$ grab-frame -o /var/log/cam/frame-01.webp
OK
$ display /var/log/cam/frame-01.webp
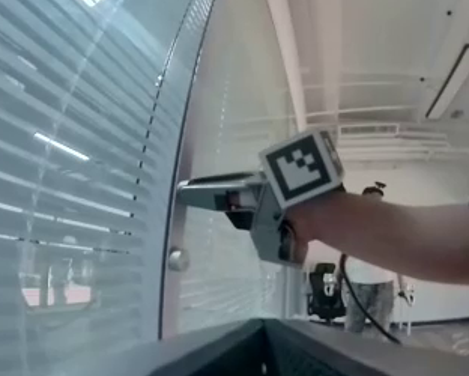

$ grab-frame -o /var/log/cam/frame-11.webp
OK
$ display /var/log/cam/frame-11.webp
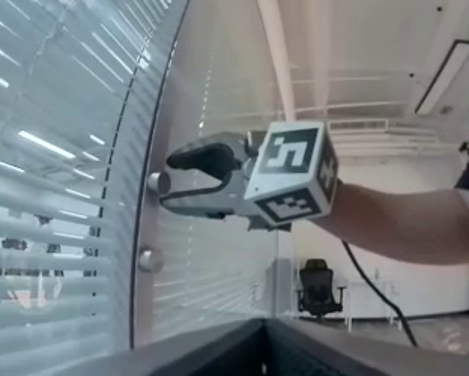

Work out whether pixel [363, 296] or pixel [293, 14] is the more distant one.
pixel [363, 296]
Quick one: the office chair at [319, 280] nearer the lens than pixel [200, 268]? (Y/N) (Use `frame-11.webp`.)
N
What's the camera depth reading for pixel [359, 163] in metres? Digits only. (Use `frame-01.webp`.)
3.45
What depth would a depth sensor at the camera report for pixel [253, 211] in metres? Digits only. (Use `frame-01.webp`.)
0.26
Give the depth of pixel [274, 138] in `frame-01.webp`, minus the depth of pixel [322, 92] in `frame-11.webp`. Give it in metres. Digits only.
-1.95
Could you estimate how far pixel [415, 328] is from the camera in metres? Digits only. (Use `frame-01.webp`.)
2.41
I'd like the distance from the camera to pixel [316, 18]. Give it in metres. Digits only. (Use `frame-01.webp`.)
2.07
